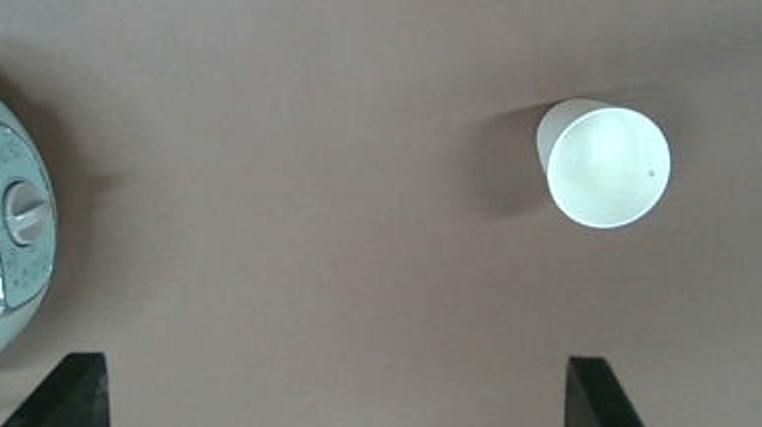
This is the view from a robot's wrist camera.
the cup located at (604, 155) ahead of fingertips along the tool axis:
32.2 cm
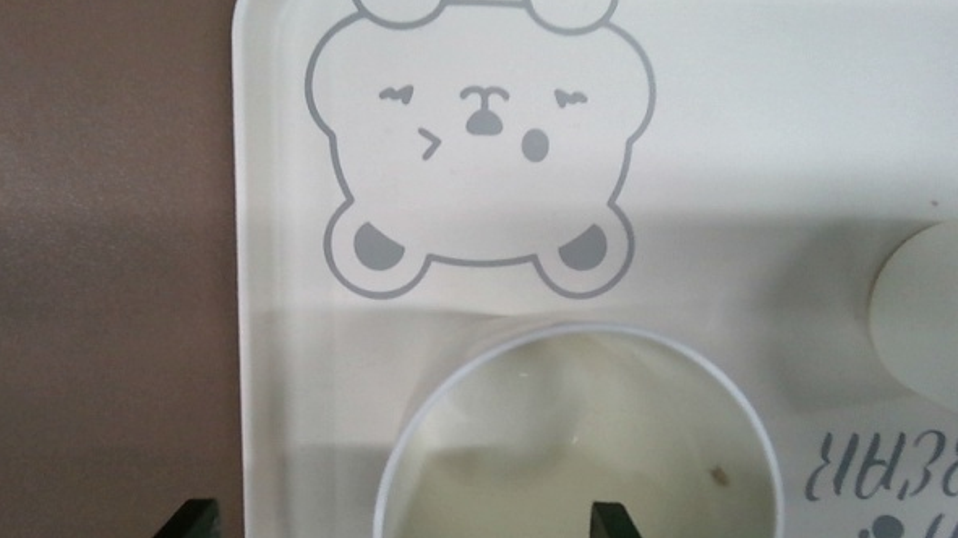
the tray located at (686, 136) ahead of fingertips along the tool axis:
3.6 cm
